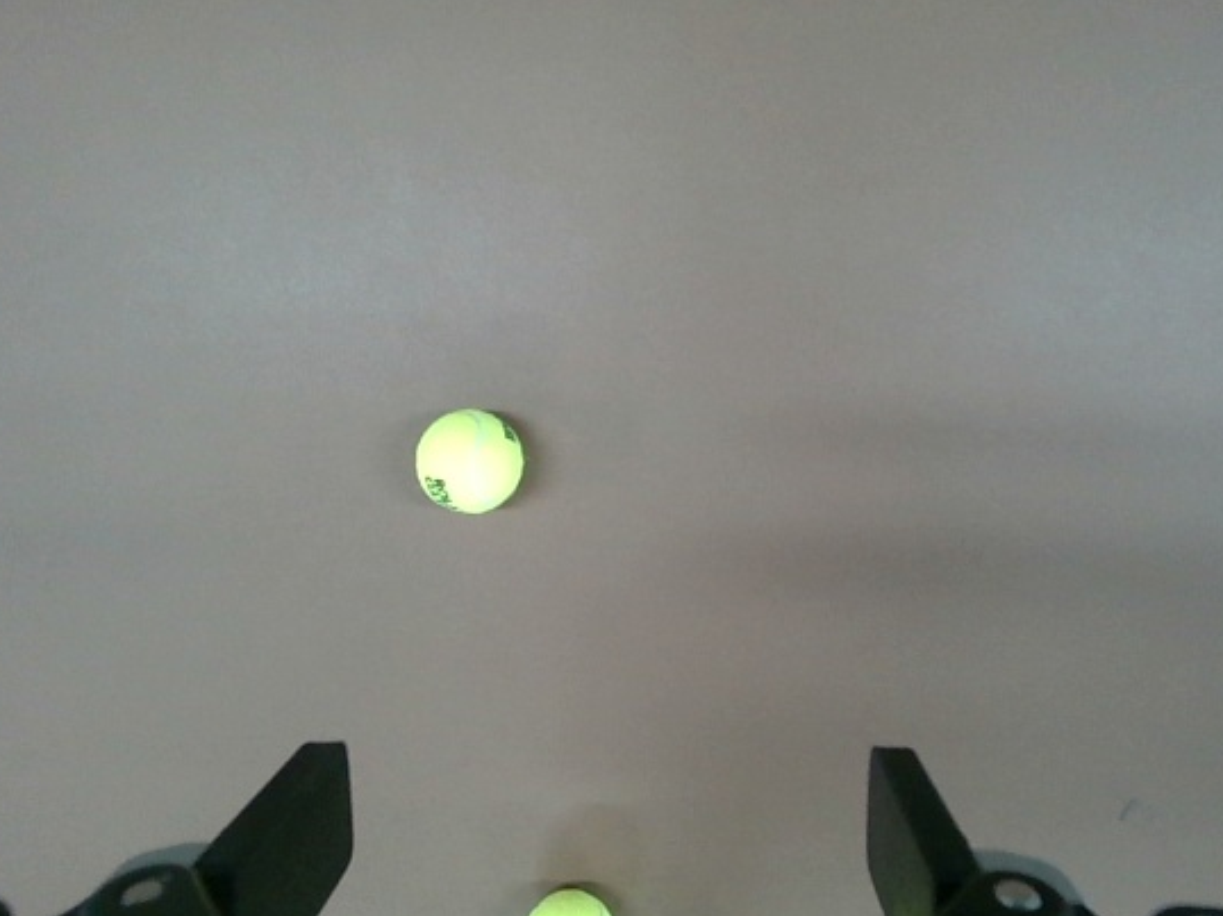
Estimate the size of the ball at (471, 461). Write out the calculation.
True size ≈ 6.9 cm
Opposite edges: (414, 461), (523, 461)
Apparent size = 523 - 414 = 109 px
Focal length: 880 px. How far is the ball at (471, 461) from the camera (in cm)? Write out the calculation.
Distance from the camera = focal length · true size / apparent size = 880 · 6.9 / 109 = 55.7 cm
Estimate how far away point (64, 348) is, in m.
0.595
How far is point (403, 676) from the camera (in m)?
0.633
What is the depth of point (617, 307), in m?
0.594
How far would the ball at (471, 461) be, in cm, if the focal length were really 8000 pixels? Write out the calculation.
Distance from the camera = focal length · true size / apparent size = 8000 · 6.9 / 109 = 506.4 cm
